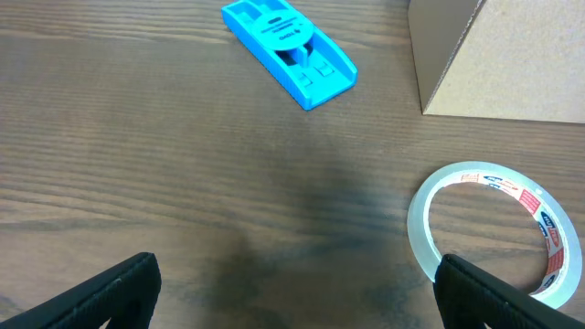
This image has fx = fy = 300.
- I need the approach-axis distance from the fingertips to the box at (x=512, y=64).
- The fingertips would come level with the box at (x=512, y=64) after a forward move of 119 mm.
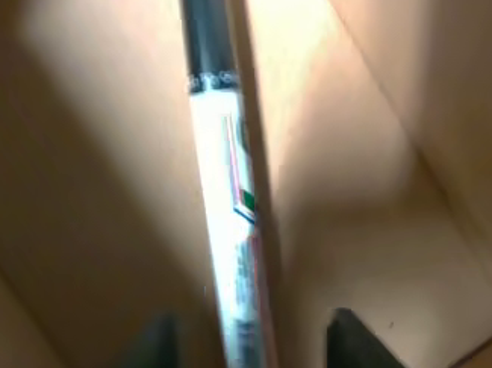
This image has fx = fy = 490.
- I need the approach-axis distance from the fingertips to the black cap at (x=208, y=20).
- The fingertips would come level with the black cap at (x=208, y=20) after a forward move of 59 mm.
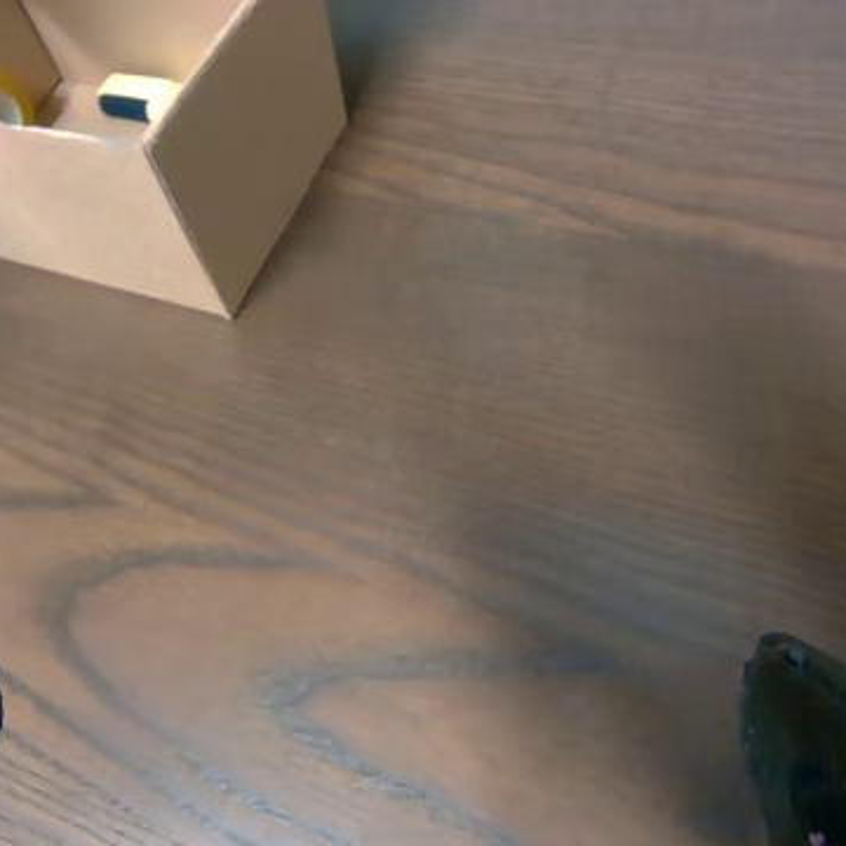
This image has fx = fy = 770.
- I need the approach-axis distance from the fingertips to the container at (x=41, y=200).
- The fingertips would come level with the container after a forward move of 251 mm.
